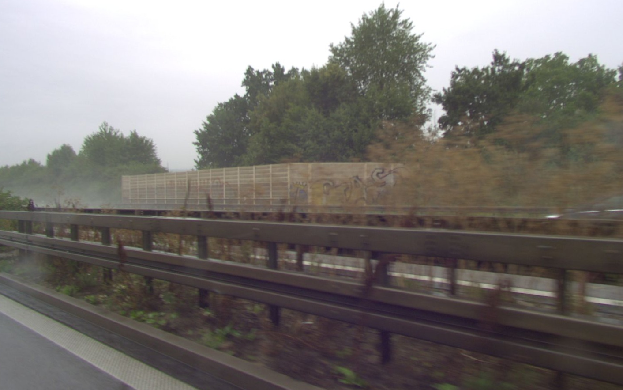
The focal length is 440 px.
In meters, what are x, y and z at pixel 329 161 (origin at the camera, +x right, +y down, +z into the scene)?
(1.47, -2.58, 34.61)

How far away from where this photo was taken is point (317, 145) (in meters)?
35.4

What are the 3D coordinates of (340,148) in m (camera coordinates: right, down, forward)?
(2.28, -3.58, 34.38)

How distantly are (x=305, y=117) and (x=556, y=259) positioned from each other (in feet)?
111

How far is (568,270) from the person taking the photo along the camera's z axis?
2.59 meters

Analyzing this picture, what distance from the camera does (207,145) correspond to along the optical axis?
6005cm

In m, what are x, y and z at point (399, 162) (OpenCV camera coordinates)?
(6.56, -2.33, 32.39)

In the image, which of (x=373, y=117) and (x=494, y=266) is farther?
(x=373, y=117)

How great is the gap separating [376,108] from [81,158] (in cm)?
6350

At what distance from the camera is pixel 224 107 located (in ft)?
213

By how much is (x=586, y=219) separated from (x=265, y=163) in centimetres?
3479

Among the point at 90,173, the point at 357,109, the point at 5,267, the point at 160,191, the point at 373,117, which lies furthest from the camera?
the point at 90,173

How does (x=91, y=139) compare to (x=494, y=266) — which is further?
(x=91, y=139)

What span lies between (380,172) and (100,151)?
204 feet

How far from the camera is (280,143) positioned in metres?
37.2

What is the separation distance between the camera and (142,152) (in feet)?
249

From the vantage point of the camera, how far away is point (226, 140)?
5873 centimetres

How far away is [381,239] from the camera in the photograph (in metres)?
3.43

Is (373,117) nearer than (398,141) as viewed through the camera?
Yes

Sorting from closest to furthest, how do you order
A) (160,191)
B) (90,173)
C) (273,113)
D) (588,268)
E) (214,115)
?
(588,268)
(273,113)
(160,191)
(214,115)
(90,173)

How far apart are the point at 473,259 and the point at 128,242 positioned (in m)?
8.04

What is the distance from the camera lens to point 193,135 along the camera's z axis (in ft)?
197

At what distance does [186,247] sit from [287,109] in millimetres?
35838
